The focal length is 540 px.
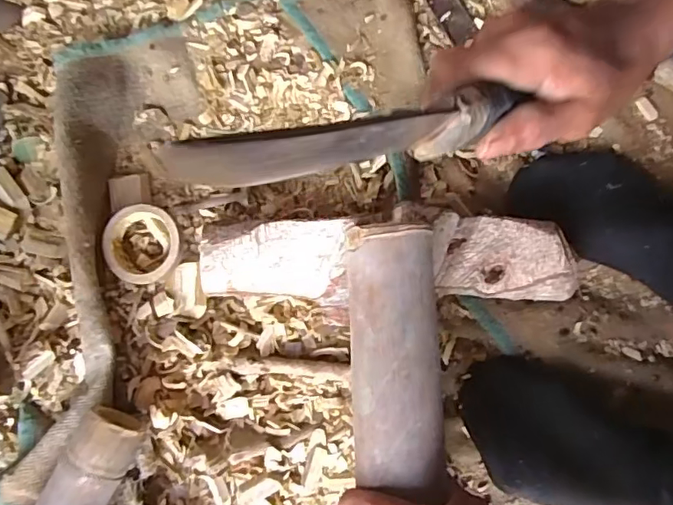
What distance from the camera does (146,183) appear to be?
0.547 metres

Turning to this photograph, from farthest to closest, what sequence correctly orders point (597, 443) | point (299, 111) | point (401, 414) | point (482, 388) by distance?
1. point (299, 111)
2. point (482, 388)
3. point (597, 443)
4. point (401, 414)

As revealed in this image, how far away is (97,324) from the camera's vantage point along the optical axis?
48.8 centimetres

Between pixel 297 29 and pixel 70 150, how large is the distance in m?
0.261

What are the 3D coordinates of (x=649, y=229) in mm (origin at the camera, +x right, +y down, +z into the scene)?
(278, -21, 481)

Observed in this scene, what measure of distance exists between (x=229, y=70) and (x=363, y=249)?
27.0 centimetres

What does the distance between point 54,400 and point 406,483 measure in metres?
0.327

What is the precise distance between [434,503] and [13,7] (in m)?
0.635

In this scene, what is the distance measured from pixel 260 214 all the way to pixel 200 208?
6.0cm

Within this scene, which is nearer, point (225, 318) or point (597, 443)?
point (597, 443)

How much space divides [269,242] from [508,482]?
0.298 m

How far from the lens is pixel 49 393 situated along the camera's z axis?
0.497 metres

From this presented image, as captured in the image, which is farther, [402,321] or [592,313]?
[592,313]

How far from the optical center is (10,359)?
1.655ft

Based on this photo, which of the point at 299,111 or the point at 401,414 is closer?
the point at 401,414

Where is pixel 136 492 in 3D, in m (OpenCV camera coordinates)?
(-0.175, 0.210, 0.475)

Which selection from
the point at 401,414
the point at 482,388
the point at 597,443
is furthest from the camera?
the point at 482,388

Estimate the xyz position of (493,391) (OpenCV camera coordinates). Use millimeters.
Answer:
(145, 128, 502)

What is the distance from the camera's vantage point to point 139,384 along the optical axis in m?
0.498

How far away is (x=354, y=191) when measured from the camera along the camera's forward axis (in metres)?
0.539

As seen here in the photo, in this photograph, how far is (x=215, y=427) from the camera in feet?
1.626

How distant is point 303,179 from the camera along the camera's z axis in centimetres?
55.2

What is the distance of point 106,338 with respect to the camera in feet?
1.604
